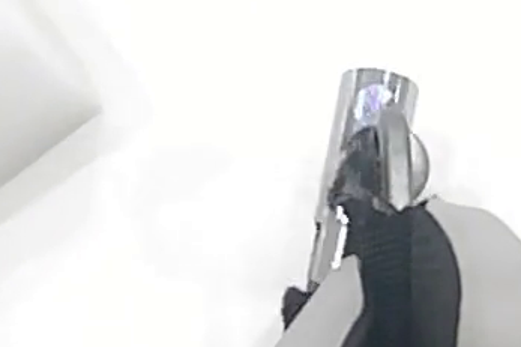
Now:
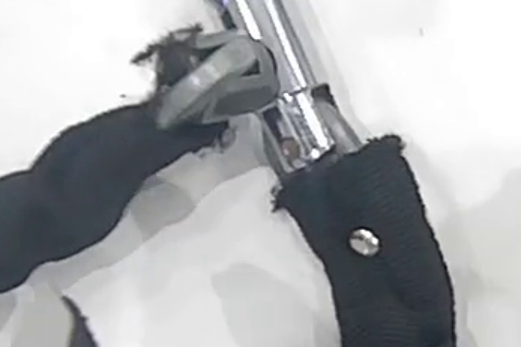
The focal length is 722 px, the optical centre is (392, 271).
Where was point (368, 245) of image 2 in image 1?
moved
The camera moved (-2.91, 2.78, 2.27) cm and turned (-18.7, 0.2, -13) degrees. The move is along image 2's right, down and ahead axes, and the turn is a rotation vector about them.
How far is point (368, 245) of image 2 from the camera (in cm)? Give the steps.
In image 1: it moved, so can't triangulate
Depth by eye: about 15.2 cm
